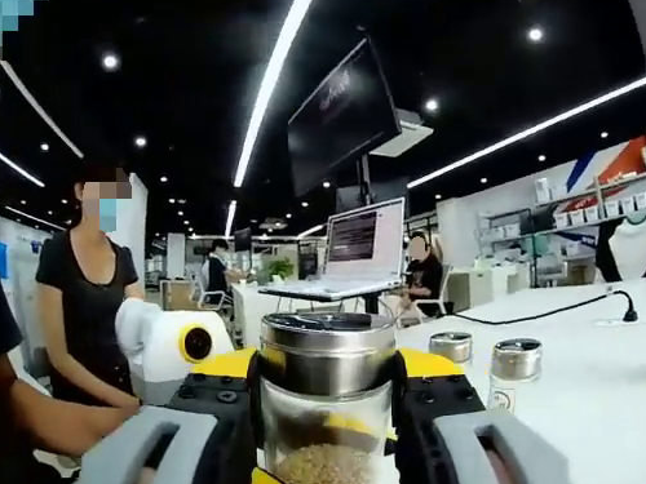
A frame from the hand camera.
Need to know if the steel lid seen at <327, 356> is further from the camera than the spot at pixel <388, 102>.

no

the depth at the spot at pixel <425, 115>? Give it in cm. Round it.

316

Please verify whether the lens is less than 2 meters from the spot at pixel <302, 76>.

no

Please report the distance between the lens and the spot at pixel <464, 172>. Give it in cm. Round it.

480

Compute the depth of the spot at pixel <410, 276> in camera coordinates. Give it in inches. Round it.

96

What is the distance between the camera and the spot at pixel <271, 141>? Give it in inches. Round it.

157

